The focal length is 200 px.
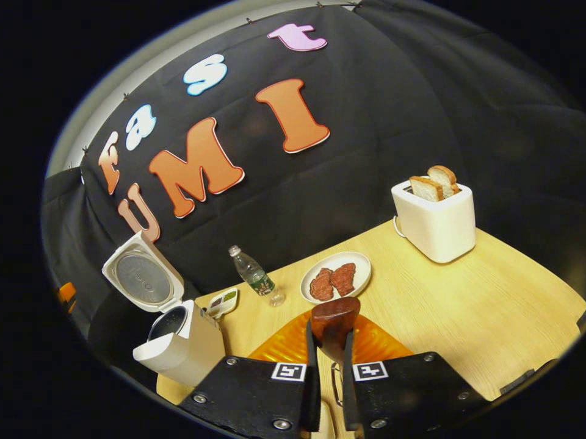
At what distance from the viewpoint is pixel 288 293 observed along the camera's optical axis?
55.4 cm

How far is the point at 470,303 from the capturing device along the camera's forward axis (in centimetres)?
19.7

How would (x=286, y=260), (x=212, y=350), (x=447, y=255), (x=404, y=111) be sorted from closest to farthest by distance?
1. (x=447, y=255)
2. (x=212, y=350)
3. (x=404, y=111)
4. (x=286, y=260)

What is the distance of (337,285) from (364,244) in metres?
0.194

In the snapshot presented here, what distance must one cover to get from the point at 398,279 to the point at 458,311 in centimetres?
17.2

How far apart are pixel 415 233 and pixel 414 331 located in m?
0.256

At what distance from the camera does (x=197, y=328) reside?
35.7cm

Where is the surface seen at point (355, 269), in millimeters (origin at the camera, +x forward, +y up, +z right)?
(485, -151, 163)

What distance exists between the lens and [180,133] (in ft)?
1.932

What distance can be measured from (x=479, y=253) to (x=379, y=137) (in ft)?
1.605

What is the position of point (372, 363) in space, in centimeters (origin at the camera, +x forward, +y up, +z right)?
(6.0, -7.5, 3.2)

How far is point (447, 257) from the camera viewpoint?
0.298 m

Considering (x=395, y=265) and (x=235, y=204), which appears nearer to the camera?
(x=395, y=265)

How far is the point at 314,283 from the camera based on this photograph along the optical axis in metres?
0.507

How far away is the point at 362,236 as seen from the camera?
0.626 metres

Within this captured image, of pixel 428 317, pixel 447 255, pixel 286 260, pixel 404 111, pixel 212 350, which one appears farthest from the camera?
pixel 286 260

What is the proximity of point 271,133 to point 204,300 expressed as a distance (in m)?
0.876

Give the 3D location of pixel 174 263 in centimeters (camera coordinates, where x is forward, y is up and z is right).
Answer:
(82.8, -23.9, -60.4)

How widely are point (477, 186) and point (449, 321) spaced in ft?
1.864

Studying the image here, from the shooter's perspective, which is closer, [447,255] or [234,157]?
[447,255]

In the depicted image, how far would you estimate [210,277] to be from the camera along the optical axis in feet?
2.719

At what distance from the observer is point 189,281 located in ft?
2.846

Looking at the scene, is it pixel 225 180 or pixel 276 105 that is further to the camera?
pixel 225 180
